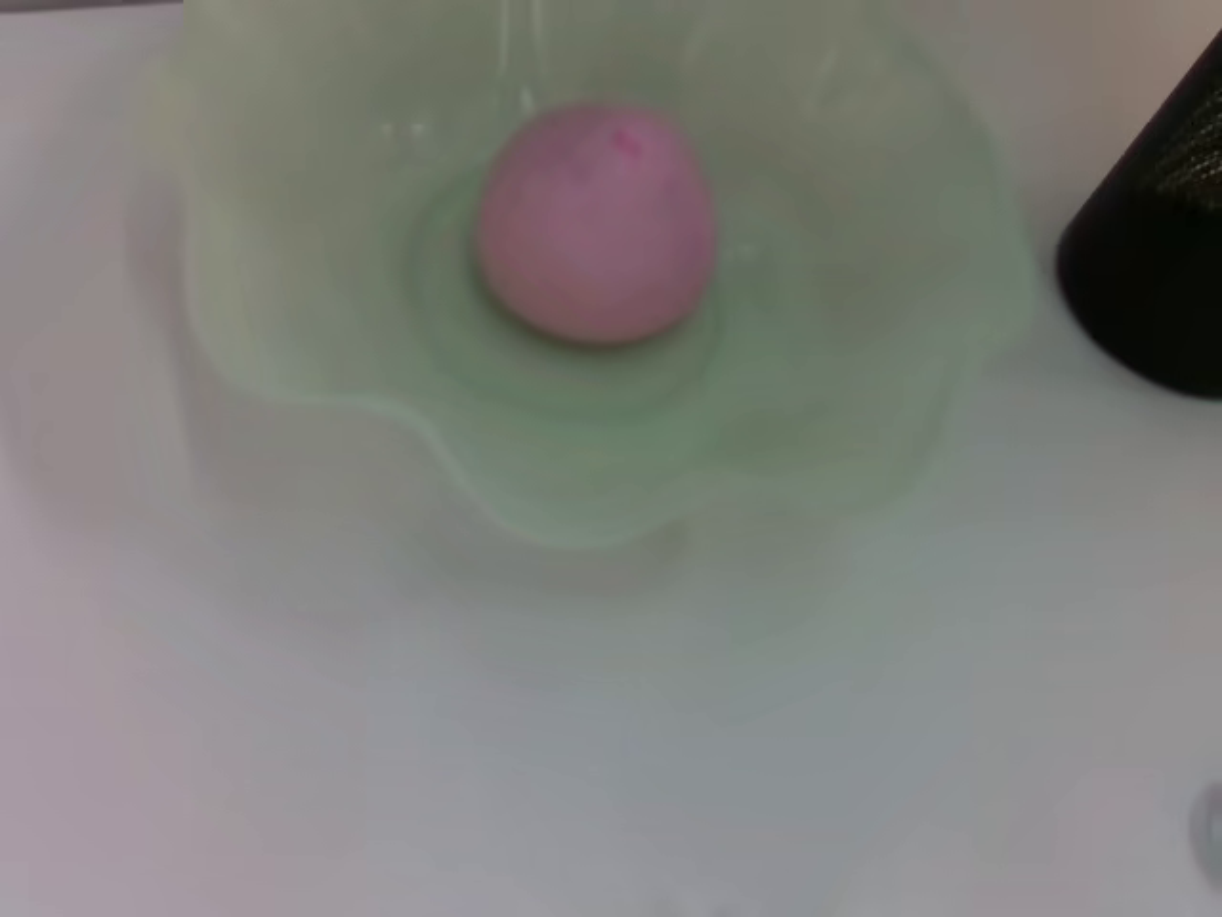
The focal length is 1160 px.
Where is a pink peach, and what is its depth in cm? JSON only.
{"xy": [598, 224], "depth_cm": 28.9}
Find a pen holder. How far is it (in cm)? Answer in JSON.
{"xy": [1156, 266], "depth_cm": 33.6}
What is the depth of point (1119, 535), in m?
0.329
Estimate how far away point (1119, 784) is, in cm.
28.9
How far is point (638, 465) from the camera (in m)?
0.308
